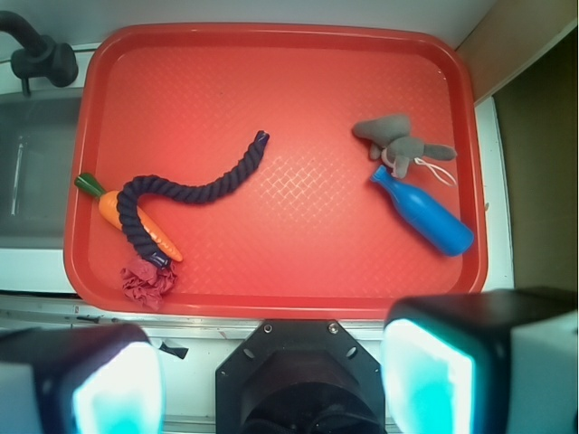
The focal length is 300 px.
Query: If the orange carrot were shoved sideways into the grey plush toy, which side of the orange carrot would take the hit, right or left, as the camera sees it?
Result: right
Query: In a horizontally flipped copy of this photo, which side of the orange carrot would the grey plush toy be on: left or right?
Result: left
